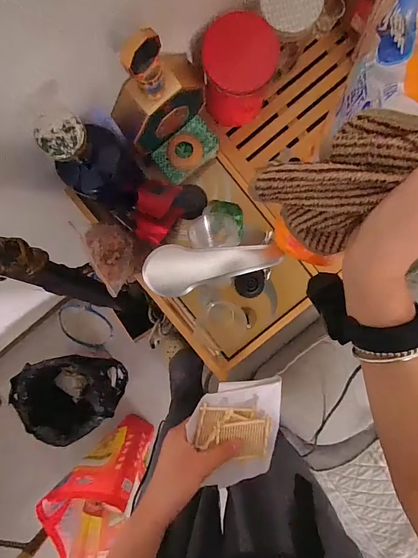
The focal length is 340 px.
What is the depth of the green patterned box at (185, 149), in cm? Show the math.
Edges: (162, 172), (212, 131)
True span ≈ 10.3 cm
Span in the image = √((212 − 162)² + (172 − 131)²) = 65 px
Distance from the camera = focal length × true span / span in the image = 340 × 10.3 / 65 = 53.9 cm
